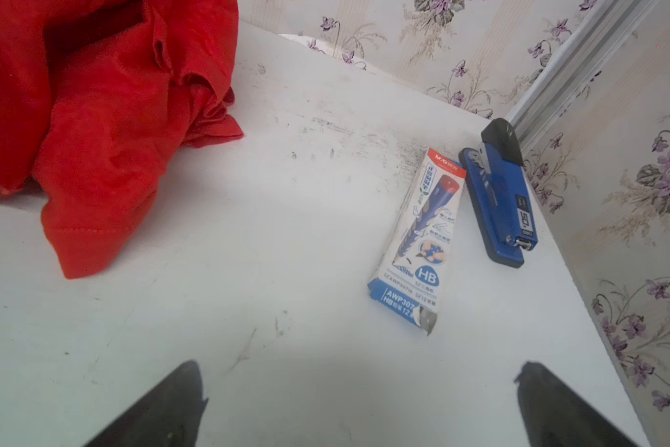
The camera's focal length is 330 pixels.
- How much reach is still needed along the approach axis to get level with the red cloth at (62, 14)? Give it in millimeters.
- I'd say 120 mm.
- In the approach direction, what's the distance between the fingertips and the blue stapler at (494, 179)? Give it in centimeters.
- 23.8 cm more.
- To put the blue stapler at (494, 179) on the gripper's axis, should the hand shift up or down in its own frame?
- The gripper should go down.
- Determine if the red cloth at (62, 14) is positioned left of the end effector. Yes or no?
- yes
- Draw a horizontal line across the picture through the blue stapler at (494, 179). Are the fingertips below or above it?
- The fingertips appear below the blue stapler at (494, 179) in the picture.
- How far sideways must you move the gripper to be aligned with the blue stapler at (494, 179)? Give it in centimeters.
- Around 14.3 cm right.
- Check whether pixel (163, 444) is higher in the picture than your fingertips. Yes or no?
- No.
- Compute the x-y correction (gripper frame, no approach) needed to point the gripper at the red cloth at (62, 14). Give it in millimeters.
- Go 143 mm left and 88 mm up.
